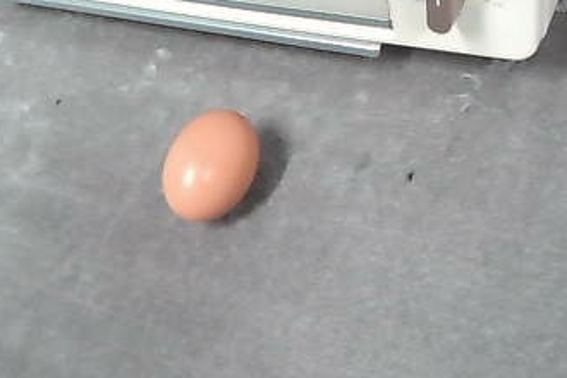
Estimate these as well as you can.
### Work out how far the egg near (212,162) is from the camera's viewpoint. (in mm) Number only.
362

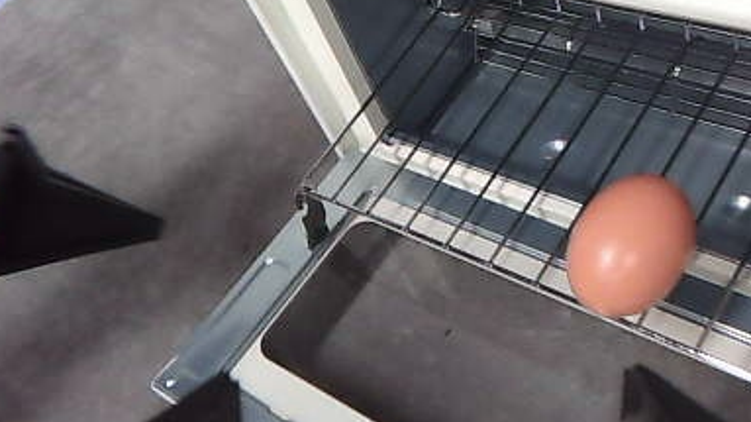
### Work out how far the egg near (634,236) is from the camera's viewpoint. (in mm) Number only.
342

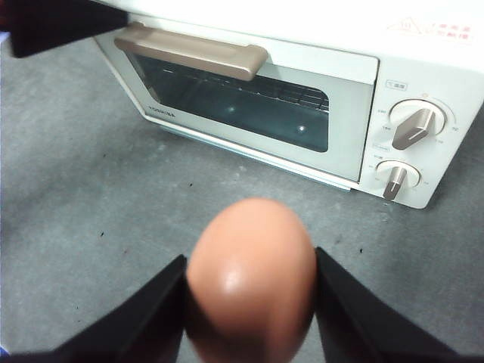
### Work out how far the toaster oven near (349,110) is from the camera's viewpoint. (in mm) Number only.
269

